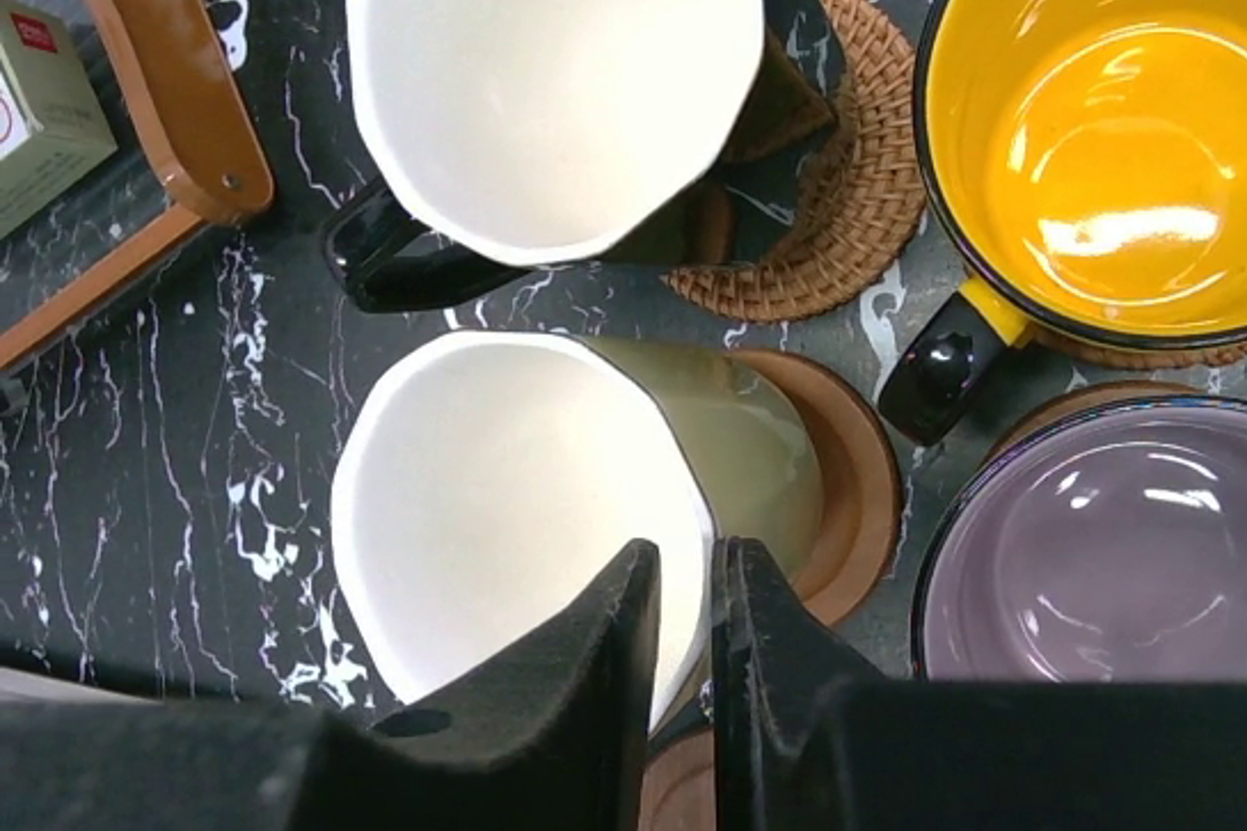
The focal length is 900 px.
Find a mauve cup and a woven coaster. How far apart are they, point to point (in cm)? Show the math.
Mauve cup: at (1177, 536), depth ≈ 22.6 cm
Woven coaster: at (861, 198), depth ≈ 25.1 cm
Difference across the image ≈ 12.0 cm
Depth difference = 25.1 - 22.6 = 2.5 cm
Distance = sqrt(difference across the image^2 + depth difference^2) = sqrt(12.0^2 + 2.5^2) = 12.3 cm
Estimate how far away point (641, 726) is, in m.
0.120
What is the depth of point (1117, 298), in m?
0.226
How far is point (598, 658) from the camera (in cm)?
9.1
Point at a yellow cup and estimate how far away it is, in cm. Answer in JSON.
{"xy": [1193, 99], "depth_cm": 21.4}
